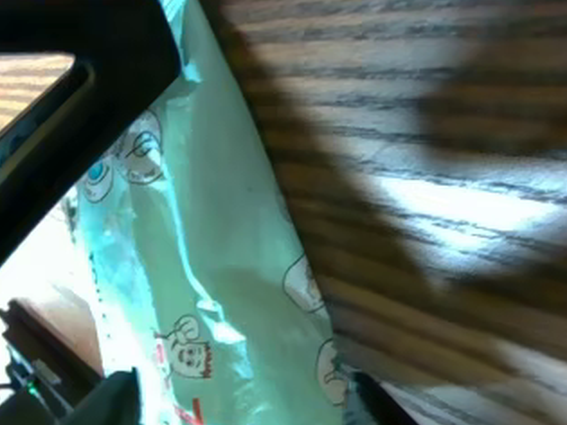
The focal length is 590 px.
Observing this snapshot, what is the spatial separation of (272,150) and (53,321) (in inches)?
14.49

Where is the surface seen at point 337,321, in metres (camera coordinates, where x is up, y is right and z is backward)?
(-0.023, 0.011, -0.125)

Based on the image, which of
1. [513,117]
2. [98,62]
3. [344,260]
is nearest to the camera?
[513,117]

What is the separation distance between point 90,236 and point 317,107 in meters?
0.051

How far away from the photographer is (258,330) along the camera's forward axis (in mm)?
110

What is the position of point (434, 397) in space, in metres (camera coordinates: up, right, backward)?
(-0.035, 0.029, -0.115)

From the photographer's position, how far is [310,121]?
0.095m

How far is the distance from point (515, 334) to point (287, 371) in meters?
0.043

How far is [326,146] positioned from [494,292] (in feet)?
0.110

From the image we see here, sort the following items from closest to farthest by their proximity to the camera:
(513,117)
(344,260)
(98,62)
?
1. (513,117)
2. (98,62)
3. (344,260)

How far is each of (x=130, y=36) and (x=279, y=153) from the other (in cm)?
3.3

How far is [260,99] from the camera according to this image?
3.95 inches

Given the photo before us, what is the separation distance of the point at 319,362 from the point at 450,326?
0.096 ft

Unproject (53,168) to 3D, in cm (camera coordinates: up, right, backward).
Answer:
(0.7, -3.7, -9.1)

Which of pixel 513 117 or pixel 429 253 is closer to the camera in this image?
pixel 513 117

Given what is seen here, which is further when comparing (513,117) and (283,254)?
(283,254)

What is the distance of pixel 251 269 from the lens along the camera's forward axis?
0.355 feet

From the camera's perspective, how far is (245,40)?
0.094 metres

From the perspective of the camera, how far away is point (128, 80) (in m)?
0.094

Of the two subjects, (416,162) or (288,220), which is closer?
(416,162)

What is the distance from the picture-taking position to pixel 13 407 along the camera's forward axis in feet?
1.337

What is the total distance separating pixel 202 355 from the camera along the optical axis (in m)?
0.109

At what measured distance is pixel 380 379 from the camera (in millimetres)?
126
